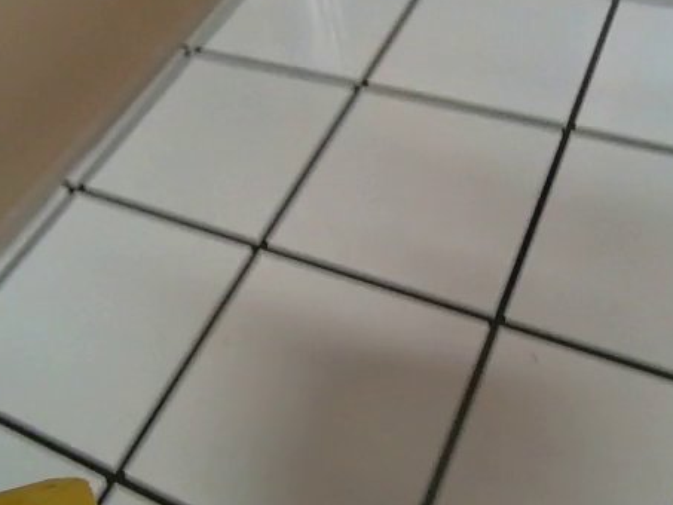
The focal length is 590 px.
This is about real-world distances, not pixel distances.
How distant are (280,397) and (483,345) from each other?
0.074 m

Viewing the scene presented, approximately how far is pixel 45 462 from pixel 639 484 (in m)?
0.197

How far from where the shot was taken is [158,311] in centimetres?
23.6

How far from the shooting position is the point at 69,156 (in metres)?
0.296

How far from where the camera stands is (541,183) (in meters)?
0.239

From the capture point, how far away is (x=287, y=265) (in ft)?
0.780

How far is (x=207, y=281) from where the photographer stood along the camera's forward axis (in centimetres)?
24.0

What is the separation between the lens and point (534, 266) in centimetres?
21.7

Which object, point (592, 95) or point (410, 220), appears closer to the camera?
point (410, 220)

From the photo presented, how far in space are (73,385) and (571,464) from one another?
0.585 feet

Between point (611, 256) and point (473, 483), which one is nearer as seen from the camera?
point (473, 483)

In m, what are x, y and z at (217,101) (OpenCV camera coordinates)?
(-0.059, -0.075, 0.304)

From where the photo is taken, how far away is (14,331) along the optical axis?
0.242m

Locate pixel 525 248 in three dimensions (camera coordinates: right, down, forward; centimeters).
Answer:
(7.3, -0.1, 22.2)

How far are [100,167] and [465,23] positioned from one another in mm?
196

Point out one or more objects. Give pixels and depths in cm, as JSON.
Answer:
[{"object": "smooth beige wall", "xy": [39, 85], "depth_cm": 31.2}]

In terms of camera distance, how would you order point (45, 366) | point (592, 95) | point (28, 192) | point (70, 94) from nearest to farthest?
point (45, 366) → point (592, 95) → point (28, 192) → point (70, 94)

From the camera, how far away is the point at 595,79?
0.268 m
